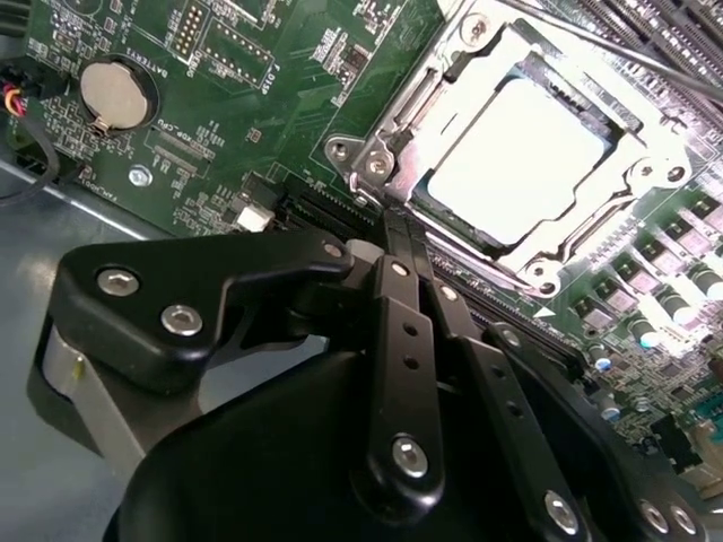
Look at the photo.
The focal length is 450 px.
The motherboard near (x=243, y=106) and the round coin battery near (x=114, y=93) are 3.8 centimeters apart.
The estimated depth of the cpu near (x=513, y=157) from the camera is 13.6 centimeters.
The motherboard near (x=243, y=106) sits 14.0 centimeters from the camera.
